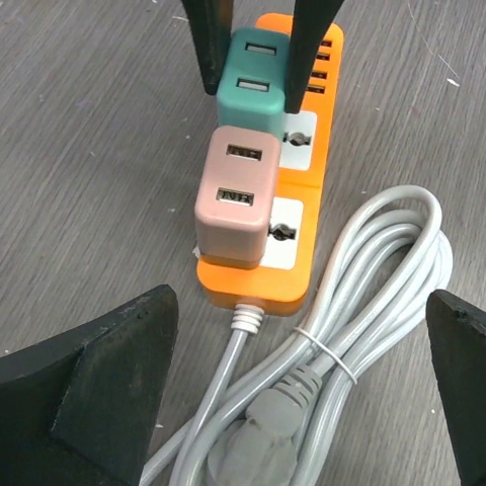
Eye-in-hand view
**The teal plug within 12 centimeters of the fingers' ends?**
yes

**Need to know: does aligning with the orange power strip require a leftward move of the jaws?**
yes

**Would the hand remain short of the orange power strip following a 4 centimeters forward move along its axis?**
no

